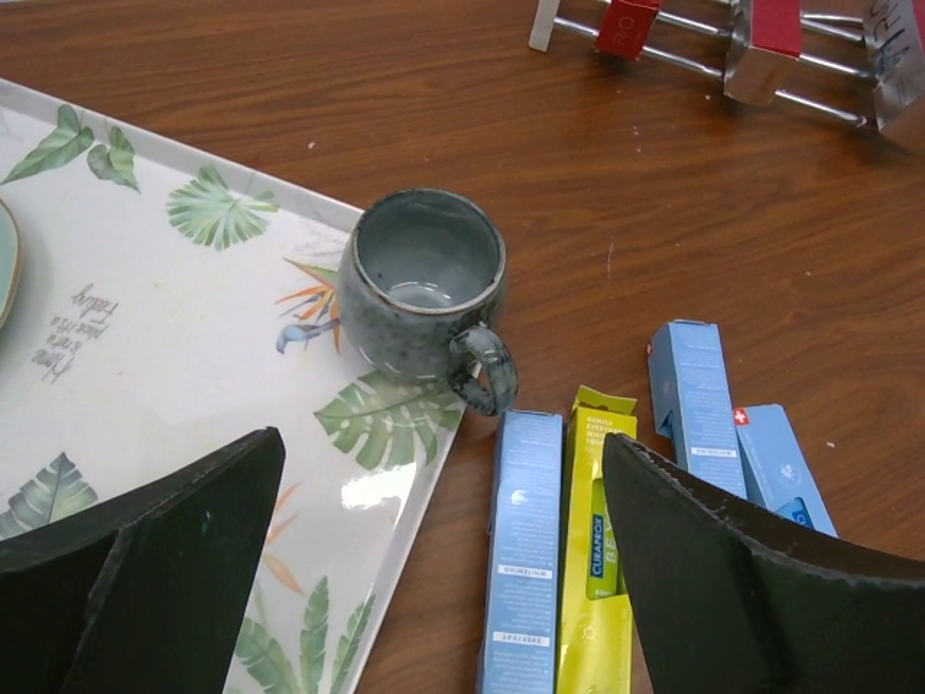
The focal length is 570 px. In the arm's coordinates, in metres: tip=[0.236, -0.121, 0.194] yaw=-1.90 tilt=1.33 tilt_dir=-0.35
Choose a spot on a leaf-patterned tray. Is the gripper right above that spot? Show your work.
Leaf-patterned tray: pixel (171, 328)
Where the gripper would land: (420, 550)
Offset right in the picture ~ -0.158 m
Offset up in the picture ~ 0.125 m
Picture right, in the arm's axes = (cos(yaw), sin(yaw)) = (cos(-1.90), sin(-1.90)) = (-0.323, -0.946)
Picture up, in the arm's axes = (-sin(yaw), cos(yaw)) = (0.946, -0.323)
Move = offset right * picture right + offset up * picture up = -0.158 * (-0.323, -0.946) + 0.125 * (0.946, -0.323) = (0.169, 0.109) m
Target = tip + move = (0.236, -0.121) + (0.169, 0.109) = (0.405, -0.012) m
Length of the move = sqrt(0.169**2 + 0.109**2) = 0.201 m
Lined up (within 0.02 m)? 0.201 >= 0.02, so no
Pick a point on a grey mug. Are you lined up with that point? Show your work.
Grey mug: pixel (422, 278)
Where the gripper would land: (420, 550)
Offset right in the picture ~ -0.006 m
Offset up in the picture ~ 0.164 m
Picture right, in the arm's axes = (cos(yaw), sin(yaw)) = (cos(-1.90), sin(-1.90)) = (-0.323, -0.946)
Picture up, in the arm's axes = (-sin(yaw), cos(yaw)) = (0.946, -0.323)
Move = offset right * picture right + offset up * picture up = -0.006 * (-0.323, -0.946) + 0.164 * (0.946, -0.323) = (0.157, -0.047) m
Target = tip + move = (0.236, -0.121) + (0.157, -0.047) = (0.393, -0.168) m
Length of the move = sqrt(0.157**2 + (-0.047)**2) = 0.164 m
Lined up (within 0.02 m)? 0.164 >= 0.02, so no
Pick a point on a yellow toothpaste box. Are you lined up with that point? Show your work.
Yellow toothpaste box: pixel (596, 625)
Where the gripper would land: (420, 550)
Offset right in the picture ~ 0.085 m
Offset up in the picture ~ -0.039 m
Picture right, in the arm's axes = (cos(yaw), sin(yaw)) = (cos(-1.90), sin(-1.90)) = (-0.323, -0.946)
Picture up, in the arm's axes = (-sin(yaw), cos(yaw)) = (0.946, -0.323)
Move = offset right * picture right + offset up * picture up = 0.085 * (-0.323, -0.946) + (-0.039) * (0.946, -0.323) = (-0.064, -0.068) m
Target = tip + move = (0.236, -0.121) + (-0.064, -0.068) = (0.172, -0.189) m
Length of the move = sqrt((-0.064)**2 + (-0.068)**2) = 0.093 m
Lined up (within 0.02 m)? 0.093 >= 0.02, so no
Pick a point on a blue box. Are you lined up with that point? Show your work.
Blue box: pixel (691, 405)
Where the gripper would land: (420, 550)
Offset right in the picture ~ 0.154 m
Offset up in the picture ~ 0.077 m
Picture right, in the arm's axes = (cos(yaw), sin(yaw)) = (cos(-1.90), sin(-1.90)) = (-0.323, -0.946)
Picture up, in the arm's axes = (-sin(yaw), cos(yaw)) = (0.946, -0.323)
Move = offset right * picture right + offset up * picture up = 0.154 * (-0.323, -0.946) + 0.077 * (0.946, -0.323) = (0.023, -0.171) m
Target = tip + move = (0.236, -0.121) + (0.023, -0.171) = (0.259, -0.292) m
Length of the move = sqrt(0.023**2 + (-0.171)**2) = 0.173 m
Lined up (within 0.02 m)? 0.173 >= 0.02, so no
